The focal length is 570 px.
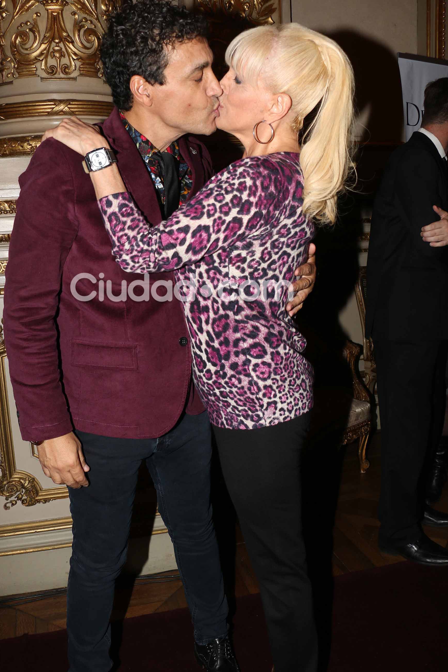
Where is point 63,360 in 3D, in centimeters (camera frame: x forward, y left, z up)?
(148, 41, -6)

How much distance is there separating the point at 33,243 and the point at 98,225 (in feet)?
0.50

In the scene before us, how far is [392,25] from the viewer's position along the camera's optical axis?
3867 millimetres

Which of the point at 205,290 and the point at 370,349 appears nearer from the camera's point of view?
the point at 205,290

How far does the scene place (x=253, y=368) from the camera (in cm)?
132

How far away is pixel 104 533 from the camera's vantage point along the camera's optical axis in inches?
59.0

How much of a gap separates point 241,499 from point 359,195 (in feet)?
9.08

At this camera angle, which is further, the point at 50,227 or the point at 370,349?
the point at 370,349

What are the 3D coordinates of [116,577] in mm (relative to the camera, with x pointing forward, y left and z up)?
(1562, 296, -663)

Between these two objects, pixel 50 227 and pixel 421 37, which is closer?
pixel 50 227

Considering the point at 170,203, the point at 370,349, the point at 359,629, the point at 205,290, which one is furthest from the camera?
the point at 370,349

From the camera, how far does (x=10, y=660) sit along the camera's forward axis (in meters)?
1.91

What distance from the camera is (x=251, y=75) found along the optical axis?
1272 millimetres

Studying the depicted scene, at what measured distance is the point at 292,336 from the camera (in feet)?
4.58

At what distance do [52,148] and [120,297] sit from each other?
37cm

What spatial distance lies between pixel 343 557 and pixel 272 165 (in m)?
1.85

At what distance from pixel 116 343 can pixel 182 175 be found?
53cm

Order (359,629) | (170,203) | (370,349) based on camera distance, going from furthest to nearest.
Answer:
(370,349) → (359,629) → (170,203)

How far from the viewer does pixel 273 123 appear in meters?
1.30

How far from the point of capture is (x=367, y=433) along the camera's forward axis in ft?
10.8

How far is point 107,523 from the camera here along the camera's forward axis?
4.91 ft

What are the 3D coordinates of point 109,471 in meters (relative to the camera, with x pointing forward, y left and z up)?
(1.48, 0.30, -0.35)

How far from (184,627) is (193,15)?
1.95 meters
